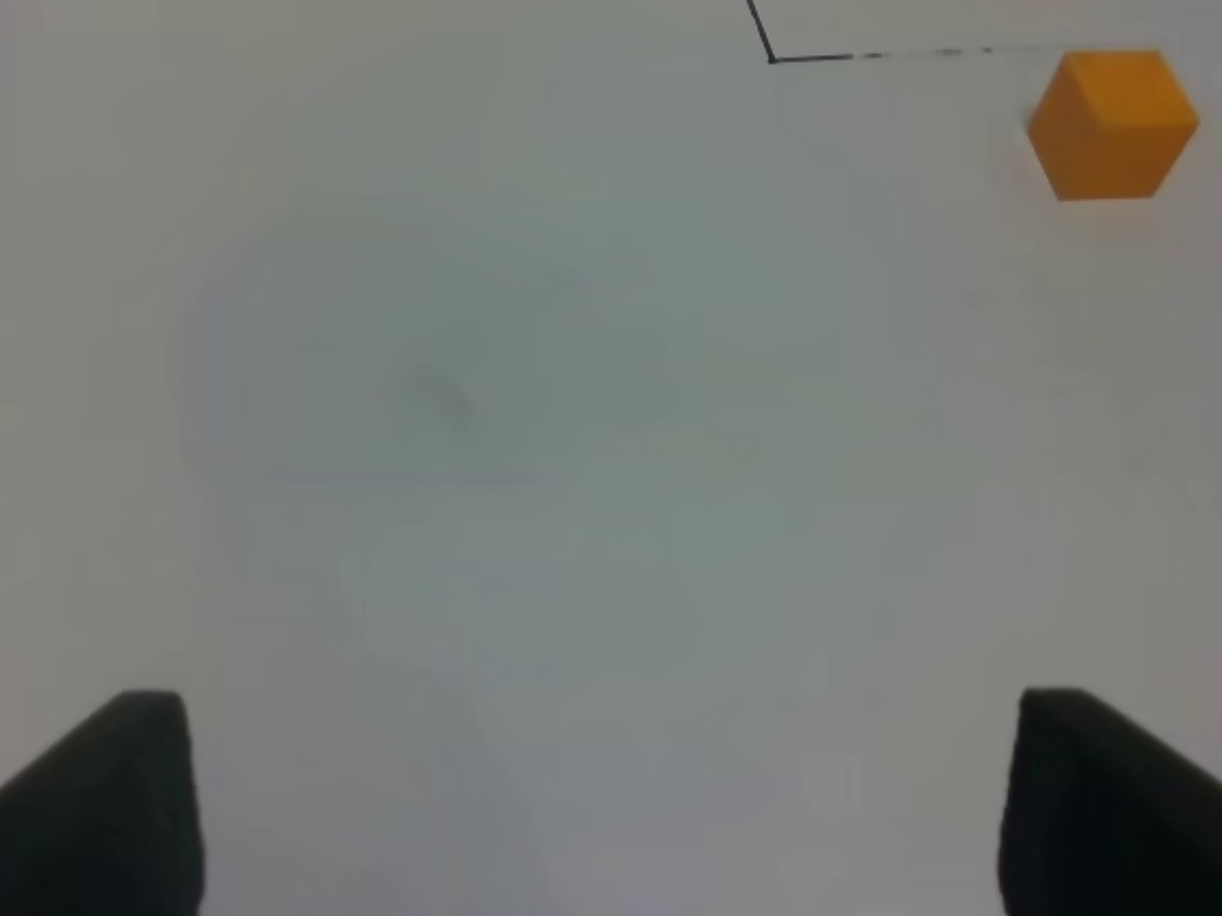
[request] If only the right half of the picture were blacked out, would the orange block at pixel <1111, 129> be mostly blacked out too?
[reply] yes
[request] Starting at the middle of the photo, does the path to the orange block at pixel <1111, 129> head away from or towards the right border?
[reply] towards
